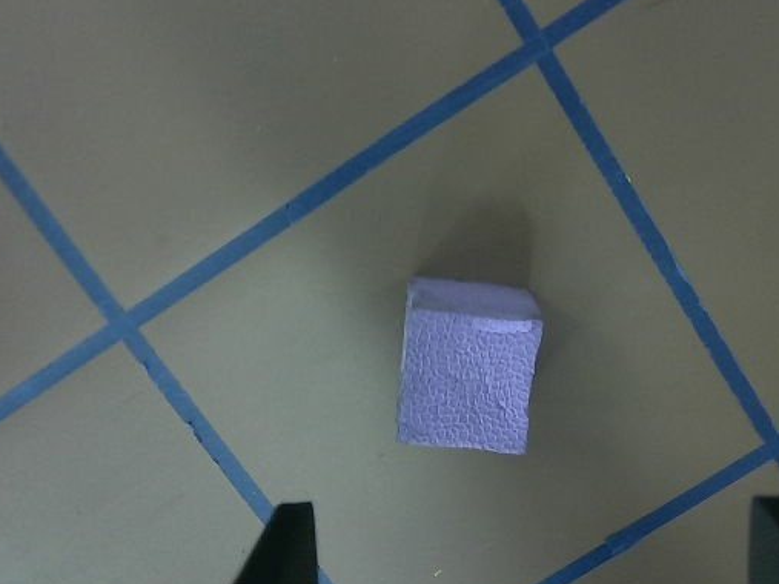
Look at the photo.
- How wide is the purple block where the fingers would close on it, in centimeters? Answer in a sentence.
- To grasp the purple block, the gripper must open about 5.3cm.
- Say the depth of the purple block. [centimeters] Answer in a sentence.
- From the look of it, the purple block is 28.8cm from the camera.
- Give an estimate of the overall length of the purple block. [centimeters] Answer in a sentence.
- Lengthwise, the purple block comes in at around 7.6cm.
